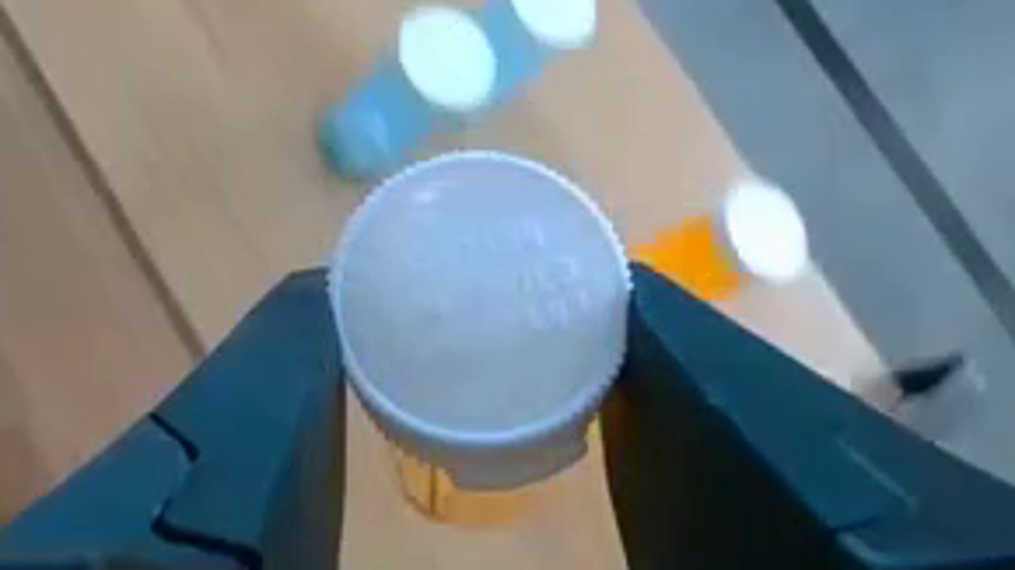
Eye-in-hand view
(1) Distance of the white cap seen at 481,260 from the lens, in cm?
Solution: 9.5 centimeters
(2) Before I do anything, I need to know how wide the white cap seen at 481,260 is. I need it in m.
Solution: 0.025 meters
